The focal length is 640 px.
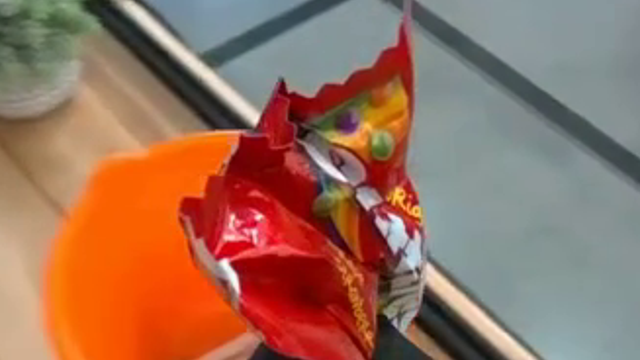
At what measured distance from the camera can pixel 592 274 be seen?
1.45 metres

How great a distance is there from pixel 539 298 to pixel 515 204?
0.845ft

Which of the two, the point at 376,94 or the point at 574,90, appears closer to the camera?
the point at 376,94

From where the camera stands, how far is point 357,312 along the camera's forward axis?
0.08 m

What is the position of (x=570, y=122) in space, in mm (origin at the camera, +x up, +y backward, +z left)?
(150, -1753, -665)

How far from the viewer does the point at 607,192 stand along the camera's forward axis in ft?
5.27

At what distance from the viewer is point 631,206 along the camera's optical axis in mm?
1583

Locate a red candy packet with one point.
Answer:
(323,227)

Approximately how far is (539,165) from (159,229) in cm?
143.6

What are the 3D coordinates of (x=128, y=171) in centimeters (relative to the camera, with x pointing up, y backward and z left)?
(0.4, -33.6, 10.2)

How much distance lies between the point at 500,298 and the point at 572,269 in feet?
0.64

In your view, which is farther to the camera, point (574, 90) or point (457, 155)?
point (574, 90)

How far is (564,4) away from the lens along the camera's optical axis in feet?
6.80

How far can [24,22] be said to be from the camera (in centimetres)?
45.5

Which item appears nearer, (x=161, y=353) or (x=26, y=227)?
(x=161, y=353)

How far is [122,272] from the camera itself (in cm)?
35.3

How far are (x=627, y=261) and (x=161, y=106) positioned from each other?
1277 millimetres

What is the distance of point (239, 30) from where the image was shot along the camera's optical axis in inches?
75.90
